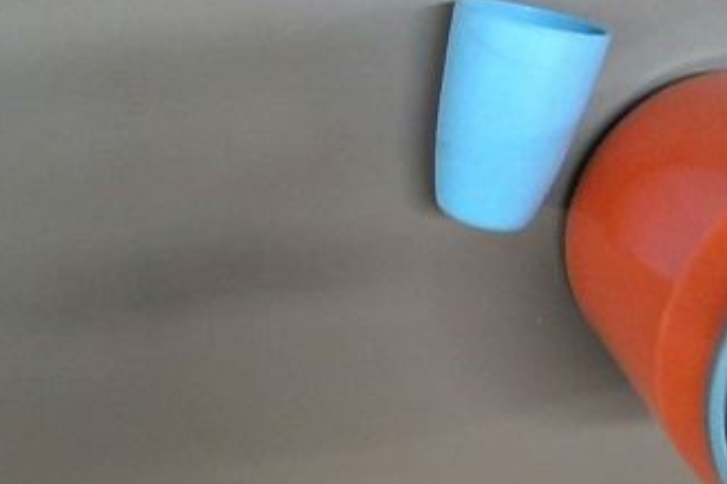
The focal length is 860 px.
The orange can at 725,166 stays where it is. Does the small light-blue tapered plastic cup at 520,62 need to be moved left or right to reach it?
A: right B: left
A
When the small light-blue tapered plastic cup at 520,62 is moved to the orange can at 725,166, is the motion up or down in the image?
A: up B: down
B
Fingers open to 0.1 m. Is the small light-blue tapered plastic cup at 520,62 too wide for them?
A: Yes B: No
B
